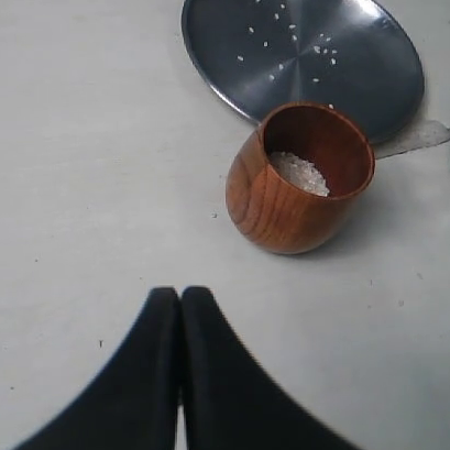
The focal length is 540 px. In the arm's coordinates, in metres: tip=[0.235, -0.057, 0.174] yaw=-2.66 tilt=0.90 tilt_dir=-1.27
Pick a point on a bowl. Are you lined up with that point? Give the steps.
Bowl: pixel (288, 220)
Where the gripper would land if lowered straight down: (94, 424)
Gap right in the picture ≈ 0.093 m
Gap up in the picture ≈ 0.099 m
Picture right, in the arm's axes = (cos(yaw), sin(yaw)) = (cos(-2.66), sin(-2.66)) = (-0.886, -0.463)
Picture up, in the arm's axes = (-sin(yaw), cos(yaw)) = (0.463, -0.886)
Move = gap right × picture right + gap up × picture up = 0.093 × (-0.886, -0.463) + 0.099 × (0.463, -0.886) = (-0.037, -0.131) m
Target = tip + move = (0.235, -0.057) + (-0.037, -0.131) = (0.198, -0.188) m
Distance to move = √((-0.037)² + (-0.131)²) = 0.136 m
Lined up (within 0.02 m)? 0.136 ≥ 0.02, so no
